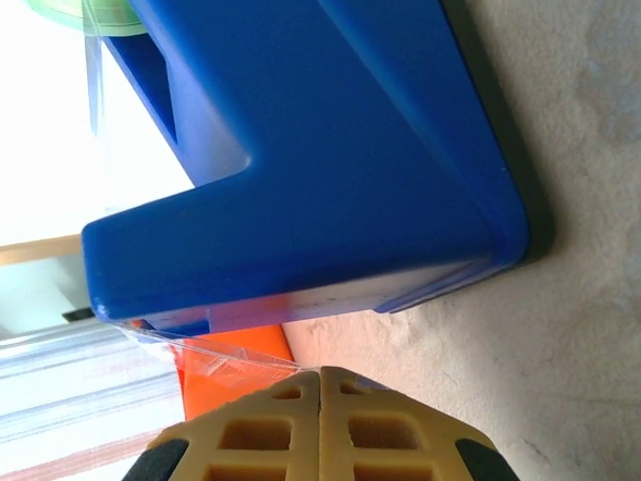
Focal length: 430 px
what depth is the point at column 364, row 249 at 0.060 m
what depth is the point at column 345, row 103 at 0.063 m
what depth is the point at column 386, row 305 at 0.104 m
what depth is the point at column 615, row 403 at 0.063 m
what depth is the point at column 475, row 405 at 0.097 m
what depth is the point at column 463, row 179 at 0.062 m
